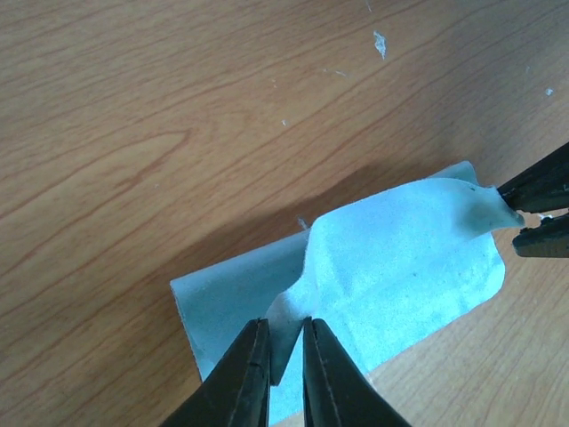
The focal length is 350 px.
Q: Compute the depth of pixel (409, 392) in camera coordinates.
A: Around 13.6 centimetres.
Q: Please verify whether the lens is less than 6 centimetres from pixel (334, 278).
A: No.
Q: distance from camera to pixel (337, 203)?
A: Around 13.9 centimetres.
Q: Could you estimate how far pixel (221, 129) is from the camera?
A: Around 12.9 centimetres.
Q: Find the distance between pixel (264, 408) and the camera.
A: Around 8.4 centimetres.
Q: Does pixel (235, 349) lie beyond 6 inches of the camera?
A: No.
